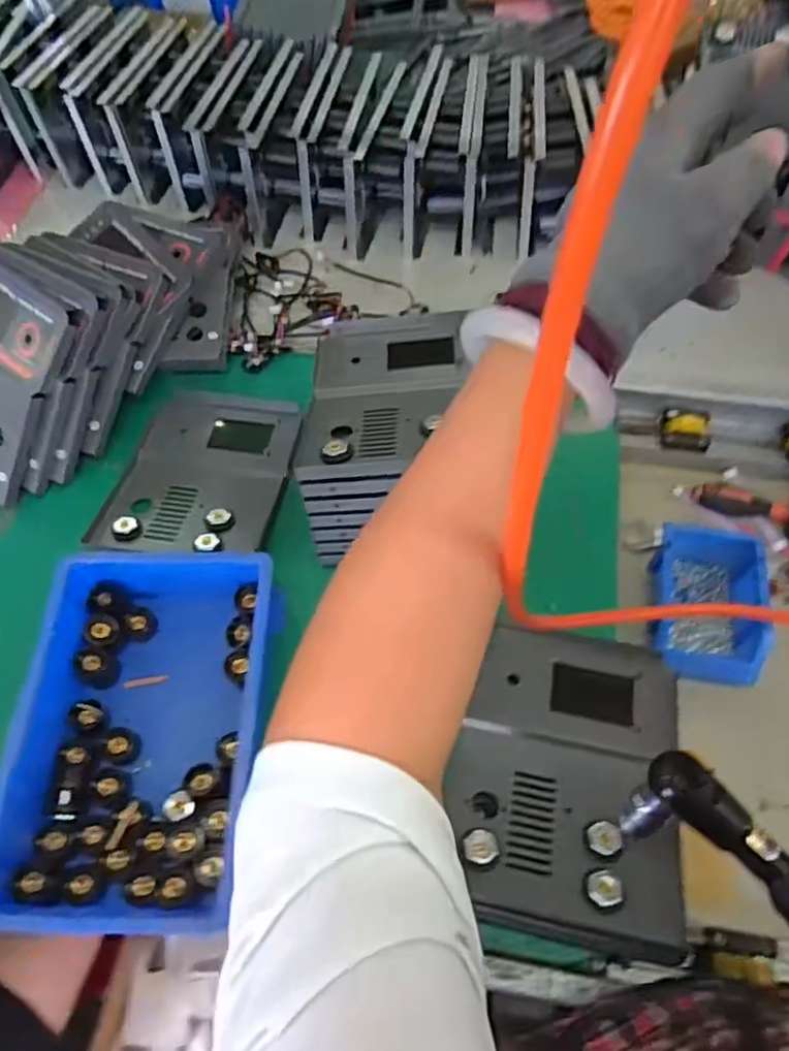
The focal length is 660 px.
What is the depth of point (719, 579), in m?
0.663
